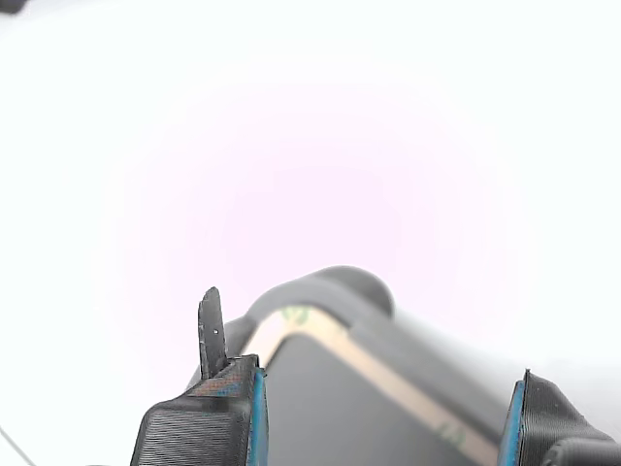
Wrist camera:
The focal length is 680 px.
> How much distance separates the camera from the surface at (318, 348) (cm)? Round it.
Around 27 cm
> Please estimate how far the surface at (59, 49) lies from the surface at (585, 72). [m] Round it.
Around 0.30 m
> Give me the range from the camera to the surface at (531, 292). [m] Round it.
Around 0.29 m
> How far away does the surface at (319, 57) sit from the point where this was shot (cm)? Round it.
Around 31 cm
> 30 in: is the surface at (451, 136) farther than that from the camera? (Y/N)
N
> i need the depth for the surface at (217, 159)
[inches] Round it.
Around 13 in
